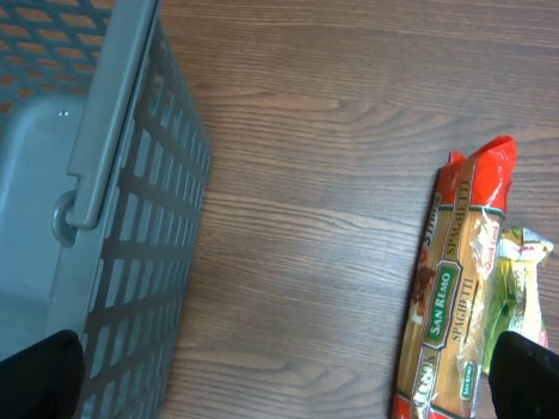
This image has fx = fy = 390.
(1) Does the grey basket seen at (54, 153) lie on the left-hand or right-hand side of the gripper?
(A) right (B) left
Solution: (B)
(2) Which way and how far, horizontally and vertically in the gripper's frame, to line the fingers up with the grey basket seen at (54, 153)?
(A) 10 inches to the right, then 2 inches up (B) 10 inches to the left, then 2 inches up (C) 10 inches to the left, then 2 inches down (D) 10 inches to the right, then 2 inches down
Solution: (C)
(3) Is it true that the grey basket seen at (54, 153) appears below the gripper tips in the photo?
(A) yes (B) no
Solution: (B)
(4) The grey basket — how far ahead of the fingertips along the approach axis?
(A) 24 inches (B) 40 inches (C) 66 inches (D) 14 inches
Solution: (D)
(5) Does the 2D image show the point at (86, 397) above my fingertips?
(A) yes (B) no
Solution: (B)
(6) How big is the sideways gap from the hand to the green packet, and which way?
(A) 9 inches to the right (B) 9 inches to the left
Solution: (A)
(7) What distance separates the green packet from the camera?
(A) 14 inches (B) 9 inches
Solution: (A)
